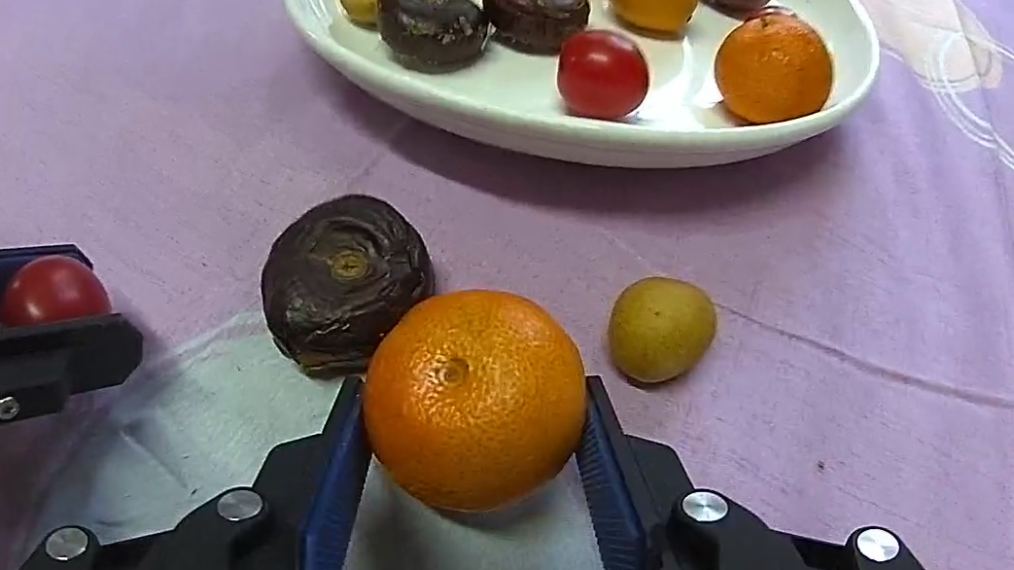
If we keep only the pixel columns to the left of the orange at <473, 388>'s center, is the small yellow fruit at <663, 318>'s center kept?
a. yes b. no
b
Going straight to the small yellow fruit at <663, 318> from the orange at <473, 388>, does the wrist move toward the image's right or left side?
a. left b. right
b
